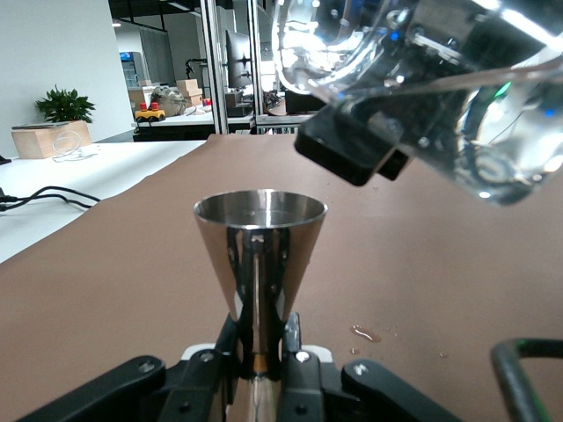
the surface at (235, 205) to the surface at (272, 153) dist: 34.1 inches
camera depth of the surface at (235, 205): 5.3 inches
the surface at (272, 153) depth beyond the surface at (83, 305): 24.5 inches
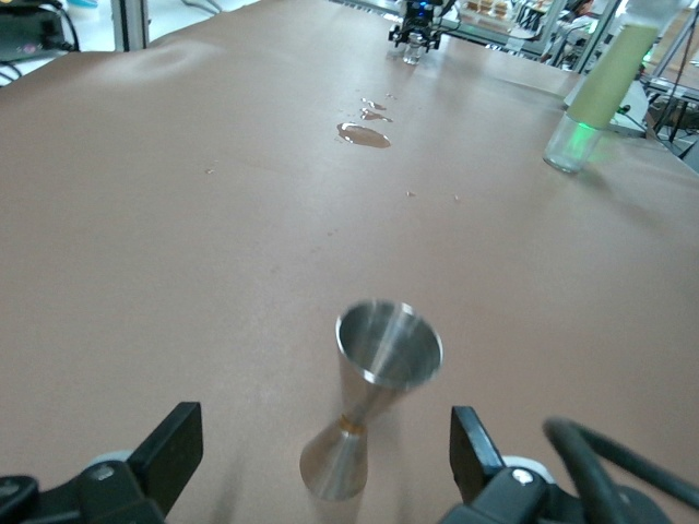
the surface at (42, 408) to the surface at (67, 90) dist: 18.9 inches
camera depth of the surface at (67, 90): 21.6 inches
